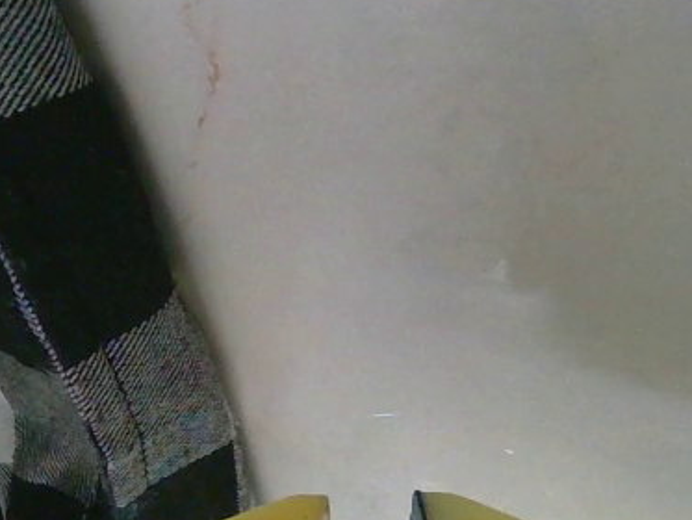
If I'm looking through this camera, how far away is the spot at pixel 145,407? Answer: Its depth is about 0.134 meters.
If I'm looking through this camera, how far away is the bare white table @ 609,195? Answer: Its depth is about 0.081 meters.
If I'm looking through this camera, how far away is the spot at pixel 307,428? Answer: Its depth is about 0.141 meters.
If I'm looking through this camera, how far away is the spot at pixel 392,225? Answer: Its depth is about 0.101 meters.
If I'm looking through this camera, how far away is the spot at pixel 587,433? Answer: Its depth is about 0.101 meters.
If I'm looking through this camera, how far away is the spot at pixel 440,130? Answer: Its depth is about 0.088 meters.
